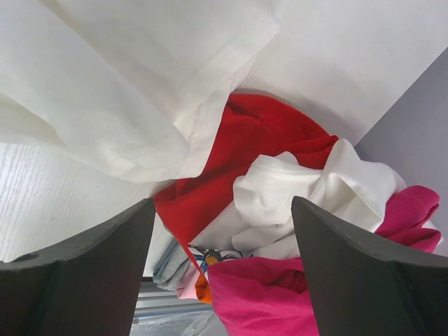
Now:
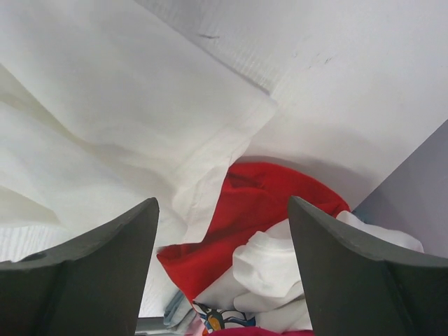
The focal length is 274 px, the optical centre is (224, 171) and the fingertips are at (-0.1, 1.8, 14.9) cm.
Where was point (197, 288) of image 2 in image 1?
[193, 231]
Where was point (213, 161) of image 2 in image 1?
[216, 82]
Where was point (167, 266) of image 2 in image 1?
[161, 209]
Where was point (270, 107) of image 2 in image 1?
[274, 23]
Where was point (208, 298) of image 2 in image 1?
[204, 240]
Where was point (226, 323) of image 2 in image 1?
[225, 260]
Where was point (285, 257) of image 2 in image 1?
[287, 180]
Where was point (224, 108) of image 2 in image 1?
[229, 20]
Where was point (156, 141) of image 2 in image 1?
[159, 53]
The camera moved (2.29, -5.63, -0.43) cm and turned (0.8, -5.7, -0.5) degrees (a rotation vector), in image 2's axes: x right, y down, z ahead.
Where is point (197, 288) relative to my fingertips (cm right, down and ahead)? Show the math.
Same point in image 1: (193, 231)
Lens distortion: small
With the camera's turn undone = (193, 231) rotated by (-0.8, 5.7, 0.5) degrees = (220, 234)
Parallax in y = 234 - 288 = -54 px
Pixels from centre = 234 - 171 = 63 px
Depth = (focal length * move down - pixels from centre * move ahead) / parallax = (274 * (-5.63) - 63 * (-0.43)) / (-54) = (-1542.62 - (-27.09)) / (-54) = -1515.53 / (-54) = 28.1 cm
Right of the camera = (x - centre x) * depth / focal length = (197 - 224) * 28.1 / 274 = -2.8 cm
Down from the camera = (y - centre y) * depth / focal length = (288 - 171) * 28.1 / 274 = 12.0 cm
From the fingertips = (right, down, depth) - fingertips = (-2.8, 12.0, 28.1) - (-0.1, 1.8, 14.9) = (-2.7, 10.2, 13.2) cm
Between the fingers? no
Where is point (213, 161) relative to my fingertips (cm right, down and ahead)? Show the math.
Same point in image 1: (216, 82)
Lens distortion: small
With the camera's turn undone = (216, 82) rotated by (-0.8, 5.7, 0.5) degrees = (244, 86)
Parallax in y = 86 - 161 = -75 px
Pixels from centre = 86 - 171 = -85 px
Depth = (focal length * move down - pixels from centre * move ahead) / parallax = (274 * (-5.63) - (-85) * (-0.43)) / (-75) = (-1542.62 - 36.55) / (-75) = -1579.17 / (-75) = 21.1 cm
Right of the camera = (x - centre x) * depth / focal length = (213 - 224) * 21.1 / 274 = -0.8 cm
Down from the camera = (y - centre y) * depth / focal length = (161 - 171) * 21.1 / 274 = -0.8 cm
From the fingertips = (right, down, depth) - fingertips = (-0.8, -0.8, 21.1) - (-0.1, 1.8, 14.9) = (-0.7, -2.6, 6.2) cm
Between the fingers? no
